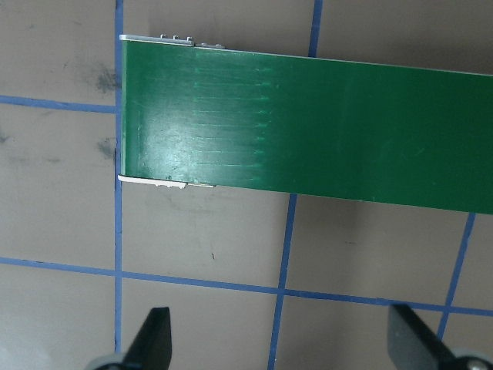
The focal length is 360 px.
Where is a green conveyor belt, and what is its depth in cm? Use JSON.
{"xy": [348, 130], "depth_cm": 39.1}
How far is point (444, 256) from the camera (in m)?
0.494
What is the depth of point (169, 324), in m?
0.145
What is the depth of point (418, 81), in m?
0.376
